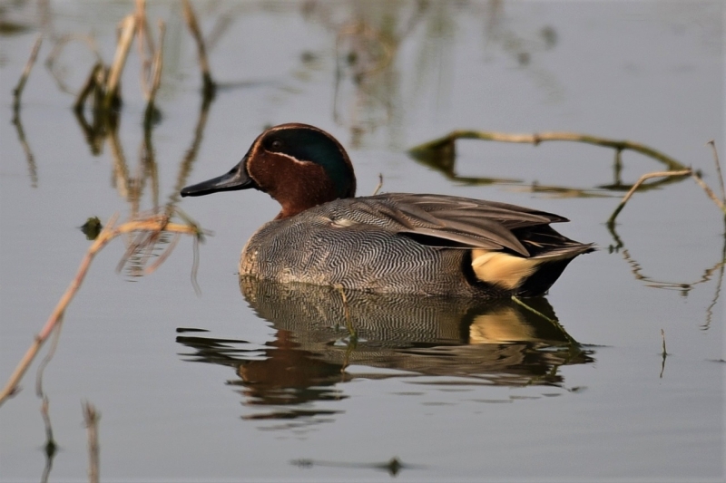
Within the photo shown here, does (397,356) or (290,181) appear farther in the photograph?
(290,181)

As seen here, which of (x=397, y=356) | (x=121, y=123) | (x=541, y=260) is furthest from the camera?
(x=121, y=123)

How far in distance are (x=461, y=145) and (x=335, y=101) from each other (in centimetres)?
214

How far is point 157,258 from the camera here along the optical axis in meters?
8.38

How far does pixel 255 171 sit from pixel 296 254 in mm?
1111

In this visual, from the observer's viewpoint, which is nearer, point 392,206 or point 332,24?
point 392,206

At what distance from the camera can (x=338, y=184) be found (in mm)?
8633

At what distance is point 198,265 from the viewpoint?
26.8 feet

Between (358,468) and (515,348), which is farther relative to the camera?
(515,348)

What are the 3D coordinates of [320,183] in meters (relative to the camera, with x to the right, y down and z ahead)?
(-0.30, -0.41, 8.67)

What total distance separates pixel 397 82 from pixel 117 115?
369 centimetres

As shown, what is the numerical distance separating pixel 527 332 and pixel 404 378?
4.31ft

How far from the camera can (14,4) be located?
19625mm

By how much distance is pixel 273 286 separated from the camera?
8047mm

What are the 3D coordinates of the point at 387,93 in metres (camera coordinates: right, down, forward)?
(0.29, -1.78, 14.73)

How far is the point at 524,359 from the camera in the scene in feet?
20.5

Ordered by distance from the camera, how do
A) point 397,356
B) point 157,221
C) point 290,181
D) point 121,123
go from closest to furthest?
point 157,221, point 397,356, point 290,181, point 121,123

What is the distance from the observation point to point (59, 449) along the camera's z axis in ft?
15.9

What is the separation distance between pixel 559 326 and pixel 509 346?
1.49ft

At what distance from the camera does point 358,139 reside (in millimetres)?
12266

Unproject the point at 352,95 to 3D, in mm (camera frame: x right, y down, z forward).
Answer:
(-125, -1749, 14695)

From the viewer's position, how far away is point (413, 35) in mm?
18469

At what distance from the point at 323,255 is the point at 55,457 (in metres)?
3.38
